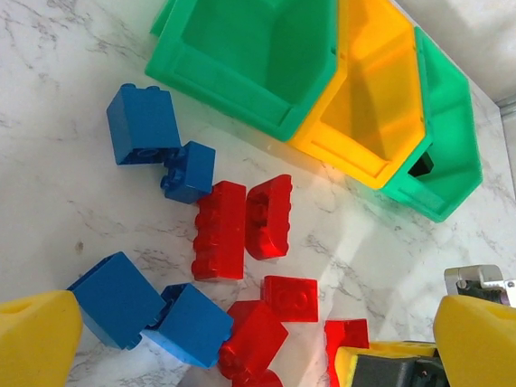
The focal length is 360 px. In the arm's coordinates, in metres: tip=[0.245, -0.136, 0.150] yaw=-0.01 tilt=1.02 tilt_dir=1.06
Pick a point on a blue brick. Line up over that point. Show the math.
Blue brick: at (119, 302)
Spot straight below the gripper: (121, 313)
Gap right in the picture ≈ -0.001 m
Gap up in the picture ≈ 0.005 m
Picture right, in the arm's axes = (cos(yaw), sin(yaw)) = (cos(-0.01), sin(-0.01)) = (1.000, -0.010)
Picture up, in the arm's axes = (-sin(yaw), cos(yaw)) = (0.010, 1.000)
Move = gap right × picture right + gap up × picture up = -0.001 × (1.000, -0.010) + 0.005 × (0.010, 1.000) = (-0.001, 0.005) m
Target = tip + move = (0.245, -0.136) + (-0.001, 0.005) = (0.244, -0.131) m
Distance to move = √((-0.001)² + 0.005²) = 0.005 m
Lined up already (within 0.02 m)? 0.005 < 0.02, so yes
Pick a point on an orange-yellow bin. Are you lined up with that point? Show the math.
Orange-yellow bin: at (364, 126)
Spot straight below the gripper: (121, 313)
Gap right in the picture ≈ 0.234 m
Gap up in the picture ≈ 0.197 m
Picture right, in the arm's axes = (cos(yaw), sin(yaw)) = (cos(-0.01), sin(-0.01)) = (1.000, -0.010)
Picture up, in the arm's axes = (-sin(yaw), cos(yaw)) = (0.010, 1.000)
Move = gap right × picture right + gap up × picture up = 0.234 × (1.000, -0.010) + 0.197 × (0.010, 1.000) = (0.236, 0.195) m
Target = tip + move = (0.245, -0.136) + (0.236, 0.195) = (0.481, 0.059) m
Distance to move = √(0.236² + 0.195²) = 0.306 m
Lined up (within 0.02 m)? 0.306 ≥ 0.02, so no
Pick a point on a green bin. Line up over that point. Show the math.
Green bin: at (248, 49)
Spot straight below the gripper: (121, 313)
Gap right in the picture ≈ 0.093 m
Gap up in the picture ≈ 0.233 m
Picture right, in the arm's axes = (cos(yaw), sin(yaw)) = (cos(-0.01), sin(-0.01)) = (1.000, -0.010)
Picture up, in the arm's axes = (-sin(yaw), cos(yaw)) = (0.010, 1.000)
Move = gap right × picture right + gap up × picture up = 0.093 × (1.000, -0.010) + 0.233 × (0.010, 1.000) = (0.095, 0.232) m
Target = tip + move = (0.245, -0.136) + (0.095, 0.232) = (0.340, 0.096) m
Distance to move = √(0.095² + 0.232²) = 0.251 m
Lined up already (within 0.02 m)? 0.251 ≥ 0.02, so no
